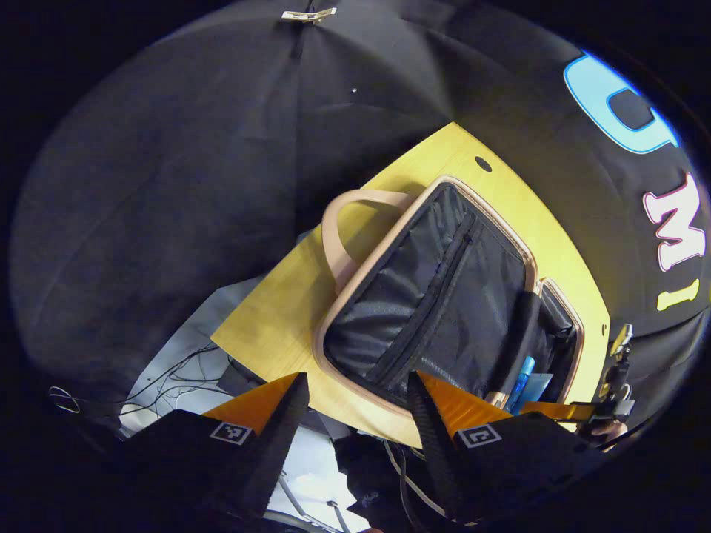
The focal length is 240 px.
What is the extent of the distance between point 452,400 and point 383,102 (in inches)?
24.44

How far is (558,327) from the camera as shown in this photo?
1.031 ft

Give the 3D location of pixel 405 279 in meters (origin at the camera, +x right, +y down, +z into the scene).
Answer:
(0.047, 0.014, 0.225)

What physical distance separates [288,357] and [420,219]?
207 mm

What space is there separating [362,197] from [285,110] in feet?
0.980

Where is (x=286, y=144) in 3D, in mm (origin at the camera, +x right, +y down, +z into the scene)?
(-143, -282, 418)

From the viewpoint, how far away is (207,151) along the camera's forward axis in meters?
0.301

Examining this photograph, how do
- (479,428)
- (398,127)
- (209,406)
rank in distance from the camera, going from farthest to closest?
(209,406) > (398,127) > (479,428)

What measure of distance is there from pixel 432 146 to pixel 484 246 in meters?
0.280

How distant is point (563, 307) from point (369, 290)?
36.9cm

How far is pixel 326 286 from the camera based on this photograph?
23.1cm

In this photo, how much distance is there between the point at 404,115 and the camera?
1.601 feet

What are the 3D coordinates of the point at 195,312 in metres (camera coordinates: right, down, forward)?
(-0.632, 0.201, 0.778)

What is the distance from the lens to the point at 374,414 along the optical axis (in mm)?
205

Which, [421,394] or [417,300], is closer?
[421,394]

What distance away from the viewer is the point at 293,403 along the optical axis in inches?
4.00

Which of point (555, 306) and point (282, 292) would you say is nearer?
point (282, 292)

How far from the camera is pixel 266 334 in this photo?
0.647 ft

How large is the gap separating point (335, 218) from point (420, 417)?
0.653 feet

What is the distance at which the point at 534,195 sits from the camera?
51.4cm

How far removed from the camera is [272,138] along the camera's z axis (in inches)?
14.99

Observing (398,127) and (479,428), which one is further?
(398,127)

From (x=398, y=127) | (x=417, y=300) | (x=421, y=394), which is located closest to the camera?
(x=421, y=394)
